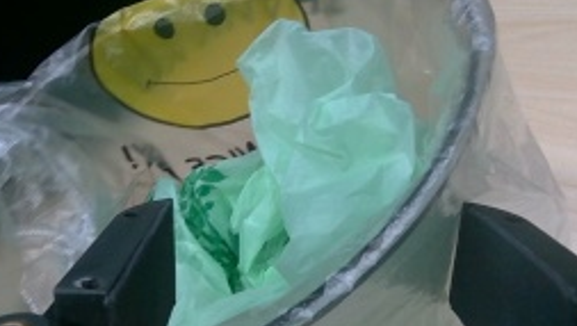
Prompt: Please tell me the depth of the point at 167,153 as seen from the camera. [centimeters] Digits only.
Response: 21.6

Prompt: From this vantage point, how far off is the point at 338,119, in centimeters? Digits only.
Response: 15.9

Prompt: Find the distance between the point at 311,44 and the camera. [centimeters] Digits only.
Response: 17.6

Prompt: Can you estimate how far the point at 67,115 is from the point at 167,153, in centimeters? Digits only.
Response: 4.3

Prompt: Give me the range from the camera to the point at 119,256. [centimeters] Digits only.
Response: 7.8

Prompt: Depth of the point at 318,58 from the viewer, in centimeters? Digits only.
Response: 17.4

